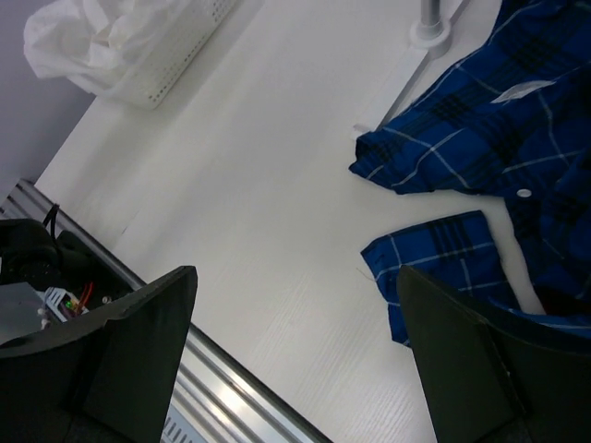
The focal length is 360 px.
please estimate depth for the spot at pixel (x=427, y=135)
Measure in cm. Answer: about 40.6 centimeters
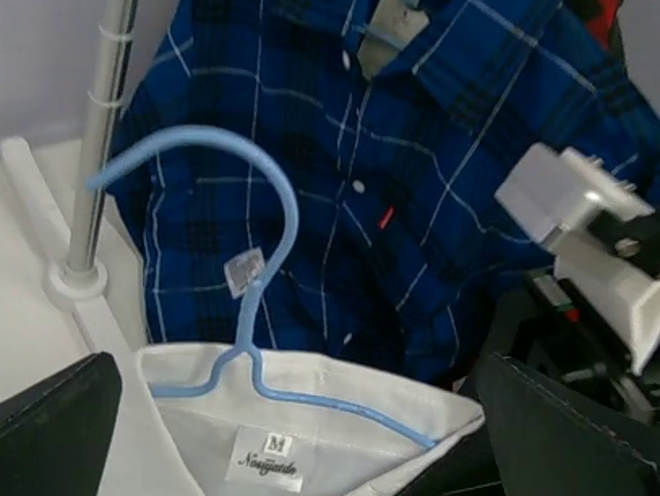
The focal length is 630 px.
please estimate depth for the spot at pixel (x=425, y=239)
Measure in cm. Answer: about 55.1 centimeters
